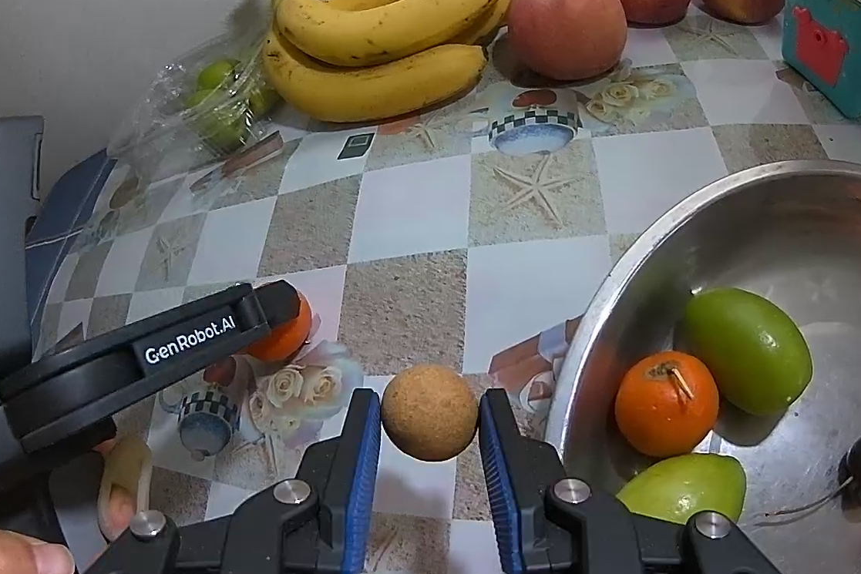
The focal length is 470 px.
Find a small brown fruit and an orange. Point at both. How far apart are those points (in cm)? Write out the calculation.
Small brown fruit: at (428, 400), depth ≈ 11.6 cm
Orange: at (667, 393), depth ≈ 13.4 cm
Gap across the image ≈ 7.7 cm
Depth gap = 13.4 - 11.6 = 1.8 cm
Straight-line distance = sqrt(gap across the image^2 + depth gap^2) = sqrt(7.7^2 + 1.8^2) = 7.9 cm
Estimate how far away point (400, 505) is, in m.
0.181
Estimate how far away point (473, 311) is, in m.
0.211
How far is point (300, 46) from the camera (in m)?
0.290
